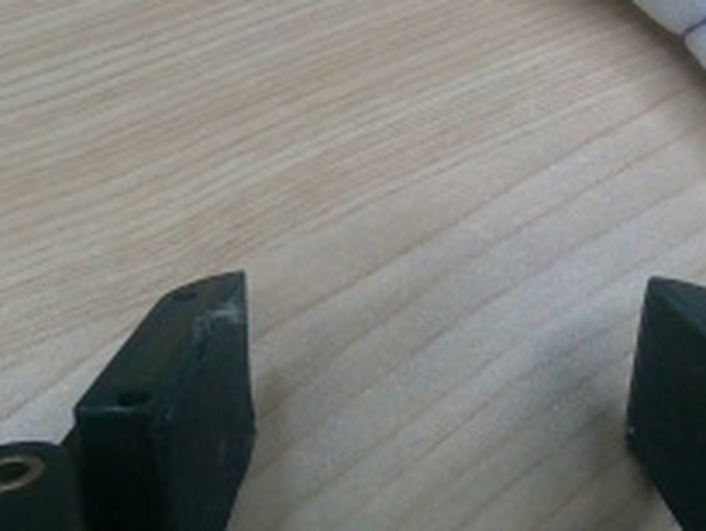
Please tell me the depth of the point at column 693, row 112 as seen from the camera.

About 13.7 centimeters.

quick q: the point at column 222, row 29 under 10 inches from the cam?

Yes

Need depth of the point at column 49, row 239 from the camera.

12.5 centimeters or so.

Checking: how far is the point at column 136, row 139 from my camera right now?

Looks like 13.6 centimeters.

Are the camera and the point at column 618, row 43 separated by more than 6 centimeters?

Yes

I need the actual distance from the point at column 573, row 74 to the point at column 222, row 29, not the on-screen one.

I'd say 6.9 centimeters.

